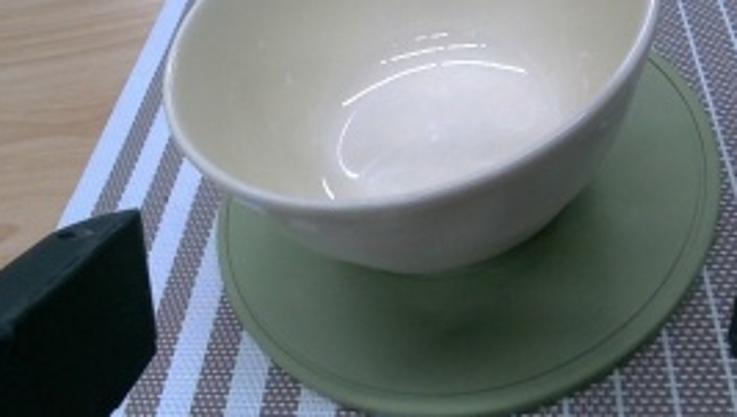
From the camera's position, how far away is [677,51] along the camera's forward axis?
199 millimetres

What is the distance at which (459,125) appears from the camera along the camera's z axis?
7.48 inches

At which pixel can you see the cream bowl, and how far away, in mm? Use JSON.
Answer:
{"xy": [415, 70], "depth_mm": 199}

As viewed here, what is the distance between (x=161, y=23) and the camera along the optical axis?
0.307 metres

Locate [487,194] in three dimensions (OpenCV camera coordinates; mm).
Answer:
(22, -3, 111)

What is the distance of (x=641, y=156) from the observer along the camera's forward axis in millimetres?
175

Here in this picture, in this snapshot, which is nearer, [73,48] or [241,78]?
[241,78]

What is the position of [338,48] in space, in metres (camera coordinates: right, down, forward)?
(-0.010, -0.052, 0.195)

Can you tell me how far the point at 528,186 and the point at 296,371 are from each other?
0.089 m

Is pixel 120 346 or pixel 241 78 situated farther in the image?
pixel 241 78

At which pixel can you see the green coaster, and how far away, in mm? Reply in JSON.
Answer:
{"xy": [622, 305], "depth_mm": 153}

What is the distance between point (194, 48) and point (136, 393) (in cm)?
10.5

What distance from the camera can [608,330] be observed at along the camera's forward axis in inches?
5.92

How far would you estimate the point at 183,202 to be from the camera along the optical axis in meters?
0.228

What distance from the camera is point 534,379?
5.87 inches

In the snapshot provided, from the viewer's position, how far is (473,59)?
0.641ft

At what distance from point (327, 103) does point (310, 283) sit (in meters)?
0.058

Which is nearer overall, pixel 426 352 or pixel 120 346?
pixel 120 346

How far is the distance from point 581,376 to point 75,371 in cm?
11.6
